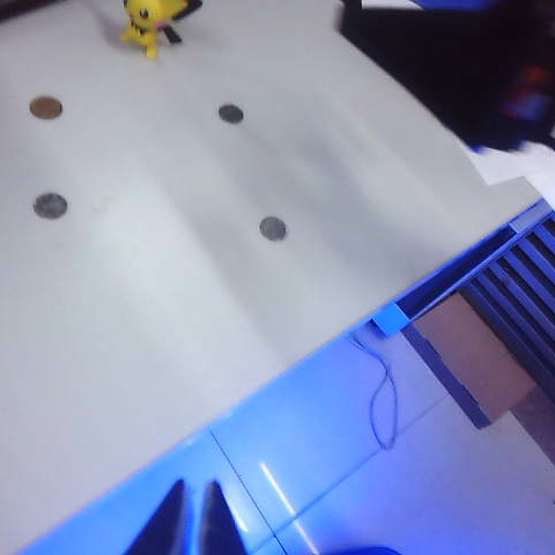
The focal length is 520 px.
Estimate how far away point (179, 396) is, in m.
0.282
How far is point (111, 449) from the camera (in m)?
0.262
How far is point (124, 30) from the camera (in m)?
0.406
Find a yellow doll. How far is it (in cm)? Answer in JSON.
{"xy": [148, 23], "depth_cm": 37.4}
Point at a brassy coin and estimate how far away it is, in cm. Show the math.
Location: (46, 106)
Edges: (29, 107), (61, 107)
Apparent size = 61 − 29 = 32 px
True size ≈ 2.0 cm
Depth = focal length × true size ÷ apparent size = 520 × 2.0 ÷ 32 = 32.5 cm
